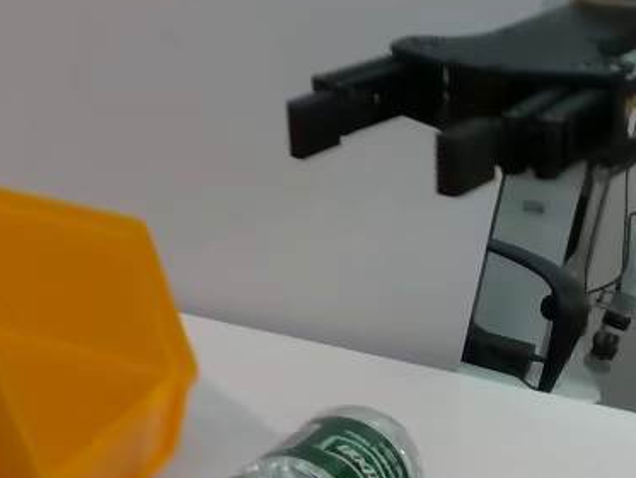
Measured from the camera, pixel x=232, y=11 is seventy centimetres away.
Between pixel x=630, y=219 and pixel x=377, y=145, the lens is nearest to pixel x=377, y=145.
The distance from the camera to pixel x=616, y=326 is two hundred twenty-seven centimetres.
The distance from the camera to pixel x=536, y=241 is two hundred forty-five centimetres.
